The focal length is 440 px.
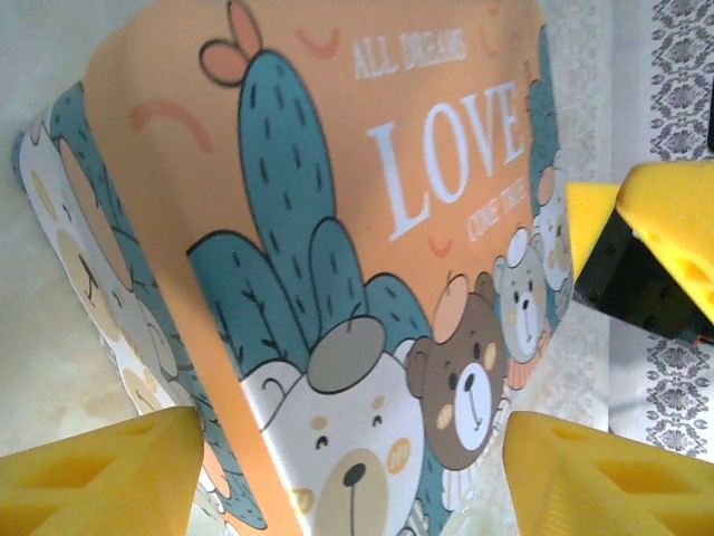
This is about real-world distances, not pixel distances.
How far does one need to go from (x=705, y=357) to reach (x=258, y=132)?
2.402 feet

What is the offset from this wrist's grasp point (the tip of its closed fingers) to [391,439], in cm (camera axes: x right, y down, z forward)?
(0.8, 0.2, 0.2)

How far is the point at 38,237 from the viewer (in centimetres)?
10.8

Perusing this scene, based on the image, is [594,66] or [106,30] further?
[594,66]

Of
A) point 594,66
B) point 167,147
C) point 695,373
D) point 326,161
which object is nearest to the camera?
point 167,147

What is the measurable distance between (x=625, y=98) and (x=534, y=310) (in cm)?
62.5

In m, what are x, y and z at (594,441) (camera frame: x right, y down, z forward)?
(0.043, 0.030, 0.076)

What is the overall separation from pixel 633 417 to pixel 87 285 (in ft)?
2.488

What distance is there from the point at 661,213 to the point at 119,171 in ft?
0.435

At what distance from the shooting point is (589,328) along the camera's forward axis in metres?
0.516

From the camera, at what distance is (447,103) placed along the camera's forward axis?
112 millimetres

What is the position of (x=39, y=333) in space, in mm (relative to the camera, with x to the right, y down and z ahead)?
(-77, 15, 108)

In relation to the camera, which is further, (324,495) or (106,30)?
(106,30)

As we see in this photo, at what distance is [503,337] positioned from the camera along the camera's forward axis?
0.466 ft

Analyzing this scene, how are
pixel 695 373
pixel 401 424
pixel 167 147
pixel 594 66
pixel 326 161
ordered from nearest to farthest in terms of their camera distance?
pixel 167 147
pixel 326 161
pixel 401 424
pixel 594 66
pixel 695 373

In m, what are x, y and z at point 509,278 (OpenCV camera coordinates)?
(0.053, 0.002, 0.144)

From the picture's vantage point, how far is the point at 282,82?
0.071 meters

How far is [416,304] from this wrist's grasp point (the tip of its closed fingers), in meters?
0.032

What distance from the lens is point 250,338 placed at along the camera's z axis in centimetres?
6.7

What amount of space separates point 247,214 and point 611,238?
8.58 inches

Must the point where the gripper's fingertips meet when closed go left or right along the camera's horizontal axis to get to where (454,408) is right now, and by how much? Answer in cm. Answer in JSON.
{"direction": "right", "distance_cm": 2.8}

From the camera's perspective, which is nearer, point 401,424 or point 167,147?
point 167,147

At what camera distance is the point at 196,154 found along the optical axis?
6.0 centimetres

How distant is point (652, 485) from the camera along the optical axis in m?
0.070

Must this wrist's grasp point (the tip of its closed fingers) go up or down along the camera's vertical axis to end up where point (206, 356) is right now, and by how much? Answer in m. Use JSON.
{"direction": "up", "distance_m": 0.021}

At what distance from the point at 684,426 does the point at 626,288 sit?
1.814 feet

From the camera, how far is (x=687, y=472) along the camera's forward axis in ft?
0.216
